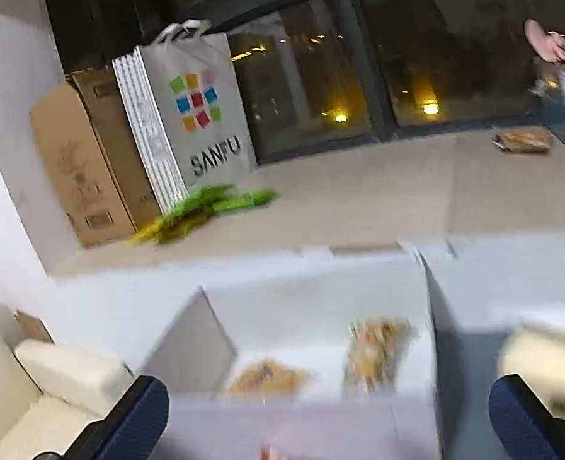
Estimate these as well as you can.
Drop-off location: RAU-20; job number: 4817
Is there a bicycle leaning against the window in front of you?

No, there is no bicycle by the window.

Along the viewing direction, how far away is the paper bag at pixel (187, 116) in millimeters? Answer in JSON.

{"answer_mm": 876}

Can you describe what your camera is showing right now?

I see an open white box with a couple of packets inside, in front of a window ledge holding a cardboard box, a white SANFU bag and some green and yellow packets, with dark windows behind.

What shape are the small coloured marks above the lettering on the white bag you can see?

Small rounded squares

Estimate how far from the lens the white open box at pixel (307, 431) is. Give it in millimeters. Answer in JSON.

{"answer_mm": 279}

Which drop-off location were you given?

The drop-off location is RAU-20.

